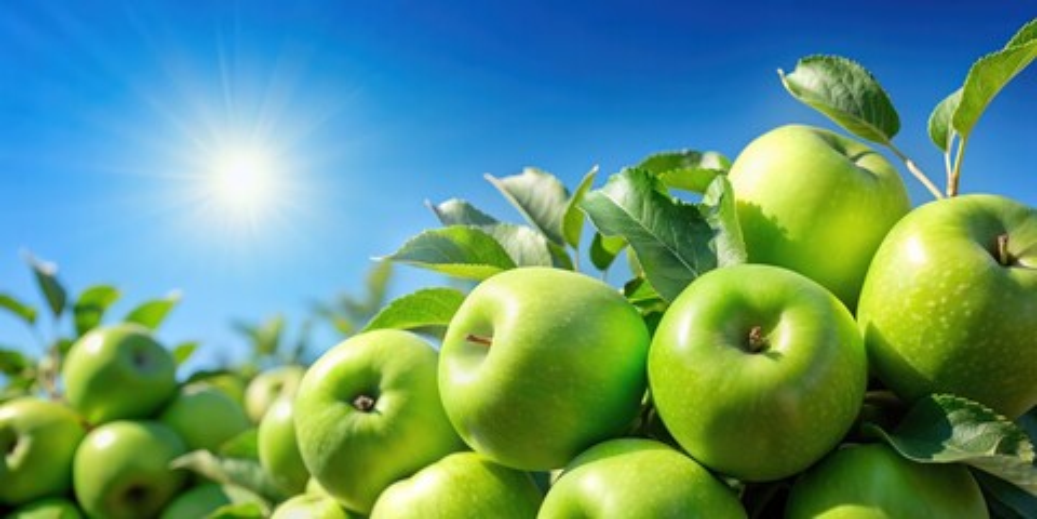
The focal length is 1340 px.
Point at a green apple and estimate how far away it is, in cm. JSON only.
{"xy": [757, 370], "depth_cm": 45.6}
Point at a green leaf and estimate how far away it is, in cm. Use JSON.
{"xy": [653, 228], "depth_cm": 52.6}
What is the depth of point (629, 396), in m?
0.50
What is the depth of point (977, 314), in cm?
46.8
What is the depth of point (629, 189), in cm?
53.7
